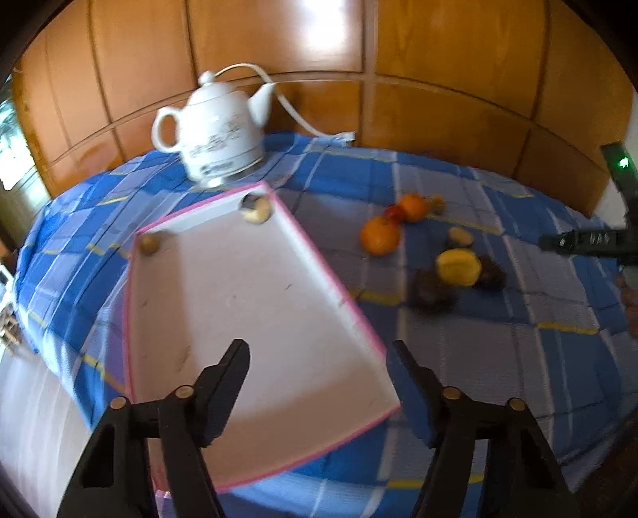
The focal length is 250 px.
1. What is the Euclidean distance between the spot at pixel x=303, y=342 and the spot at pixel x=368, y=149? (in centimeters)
~41.6 cm
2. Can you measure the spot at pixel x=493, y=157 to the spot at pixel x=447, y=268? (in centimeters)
~41.5 cm
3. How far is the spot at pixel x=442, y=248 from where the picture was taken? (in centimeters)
~26.7 cm
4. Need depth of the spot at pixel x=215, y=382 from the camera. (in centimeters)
~7.6 cm
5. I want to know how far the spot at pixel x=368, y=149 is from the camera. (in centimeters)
~44.1 cm
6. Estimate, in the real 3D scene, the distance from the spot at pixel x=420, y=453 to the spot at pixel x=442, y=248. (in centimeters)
~22.4 cm
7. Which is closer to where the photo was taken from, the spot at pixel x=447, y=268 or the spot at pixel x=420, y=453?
The spot at pixel x=420, y=453
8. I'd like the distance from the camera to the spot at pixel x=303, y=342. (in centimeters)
~19.2 cm
